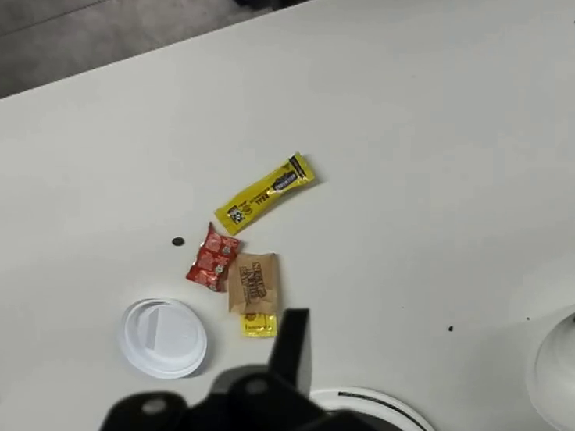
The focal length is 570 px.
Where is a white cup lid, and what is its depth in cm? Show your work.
Pixel: (169, 339)
Opposite edges: (119, 339), (207, 339)
Size in the image = 207 - 119 = 88 px
Actual size ≈ 9.2 cm
Depth = focal length × actual size / size in the image = 570 × 9.2 / 88 = 59.6 cm
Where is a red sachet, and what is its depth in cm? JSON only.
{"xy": [214, 259], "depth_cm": 56.4}
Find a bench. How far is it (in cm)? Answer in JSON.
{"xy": [433, 176], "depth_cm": 52.5}
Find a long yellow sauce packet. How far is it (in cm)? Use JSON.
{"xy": [266, 195], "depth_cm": 53.5}
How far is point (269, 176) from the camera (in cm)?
53.0
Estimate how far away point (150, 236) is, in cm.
57.2
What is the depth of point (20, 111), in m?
0.543
